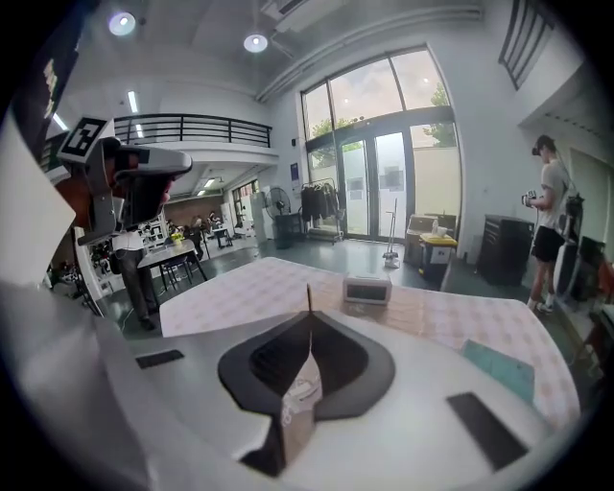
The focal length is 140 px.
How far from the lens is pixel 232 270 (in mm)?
653

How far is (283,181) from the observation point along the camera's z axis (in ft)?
13.88

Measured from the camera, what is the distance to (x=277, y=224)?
405.4cm

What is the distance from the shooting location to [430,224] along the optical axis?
201.2cm

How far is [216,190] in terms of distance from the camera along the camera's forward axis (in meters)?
6.18

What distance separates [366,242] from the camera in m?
3.27

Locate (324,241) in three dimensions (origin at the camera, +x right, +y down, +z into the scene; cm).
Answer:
(34.1, -1.2, 374.8)

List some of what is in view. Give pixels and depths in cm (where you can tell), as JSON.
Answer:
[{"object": "thin handle", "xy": [309, 295]}, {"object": "teal booklet", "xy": [499, 369]}, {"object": "small box-like clock", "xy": [366, 289], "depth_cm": 36.6}]

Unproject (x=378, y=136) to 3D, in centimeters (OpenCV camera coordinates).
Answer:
(138.4, -218.1, 245.3)

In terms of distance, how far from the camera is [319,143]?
335.4 cm

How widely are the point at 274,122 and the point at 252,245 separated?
4.03m

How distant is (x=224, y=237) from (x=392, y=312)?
6.43 metres

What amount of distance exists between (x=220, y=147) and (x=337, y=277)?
4.01 metres

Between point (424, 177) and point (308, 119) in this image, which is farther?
point (308, 119)

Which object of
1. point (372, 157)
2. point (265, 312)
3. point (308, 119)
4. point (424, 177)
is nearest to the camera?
point (265, 312)

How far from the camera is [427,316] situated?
0.28m

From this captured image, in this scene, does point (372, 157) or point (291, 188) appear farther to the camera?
point (291, 188)

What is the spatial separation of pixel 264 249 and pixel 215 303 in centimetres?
347.1
